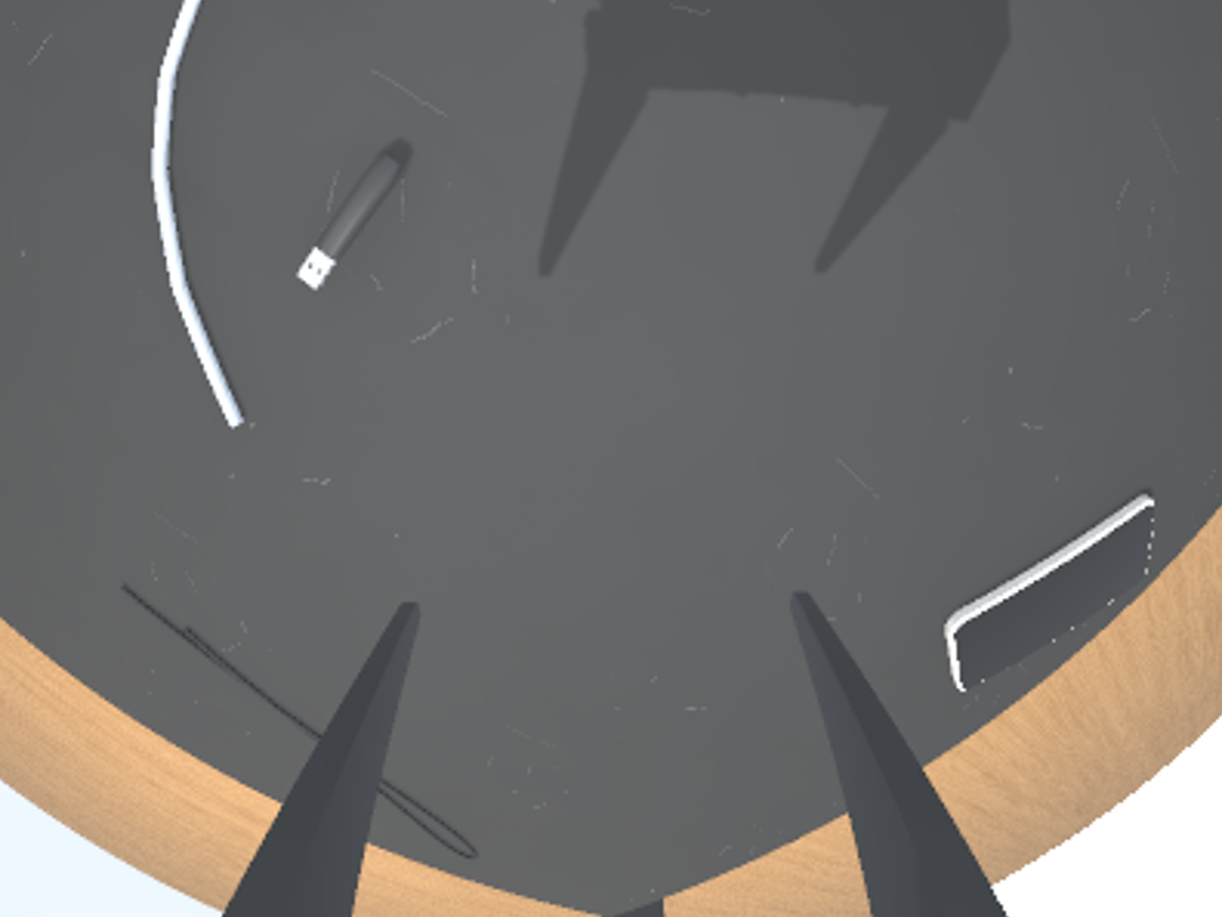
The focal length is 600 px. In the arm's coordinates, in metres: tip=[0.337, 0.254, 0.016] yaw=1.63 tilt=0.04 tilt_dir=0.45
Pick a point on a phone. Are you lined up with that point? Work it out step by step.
Phone: at (1050, 597)
Where the gripper would land: (595, 420)
Offset right in the picture ~ 0.239 m
Offset up in the picture ~ -0.102 m
Picture right, in the arm's axes = (cos(yaw), sin(yaw)) = (cos(1.63), sin(1.63)) = (-0.059, 0.998)
Picture up, in the arm's axes = (-sin(yaw), cos(yaw)) = (-0.998, -0.059)
Move = offset right * picture right + offset up * picture up = 0.239 * (-0.059, 0.998) + (-0.102) * (-0.998, -0.059) = (0.088, 0.245) m
Target = tip + move = (0.337, 0.254) + (0.088, 0.245) = (0.425, 0.499) m
Distance to move = sqrt(0.088**2 + 0.245**2) = 0.260 m
Lined up (within 0.02 m)? 0.260 >= 0.02, so no
